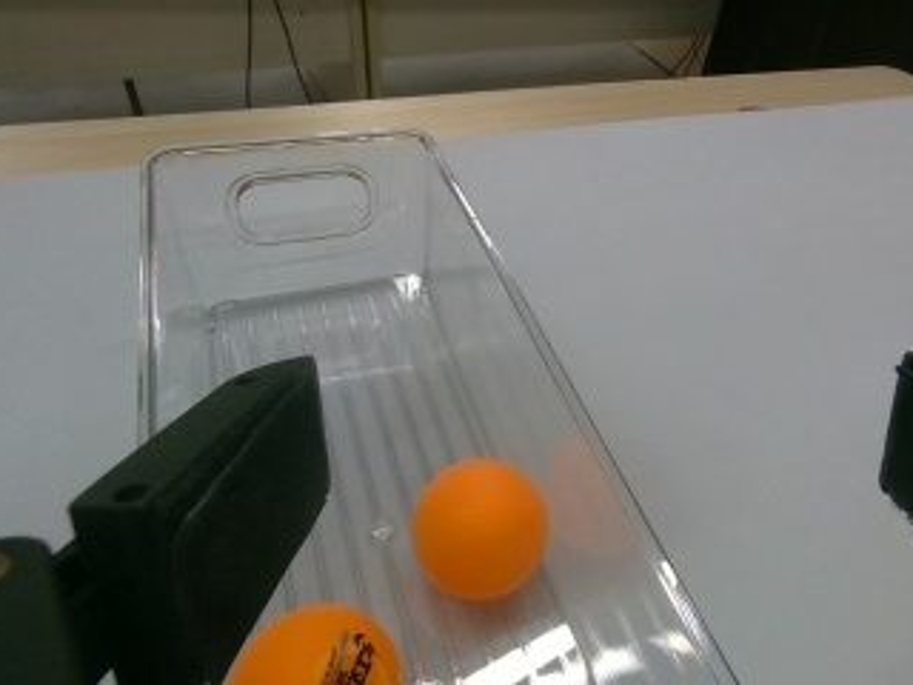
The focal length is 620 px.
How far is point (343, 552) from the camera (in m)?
0.199
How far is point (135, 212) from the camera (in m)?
0.293
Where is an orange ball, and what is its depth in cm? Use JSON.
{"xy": [480, 523], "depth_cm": 16.9}
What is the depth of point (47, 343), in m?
0.237
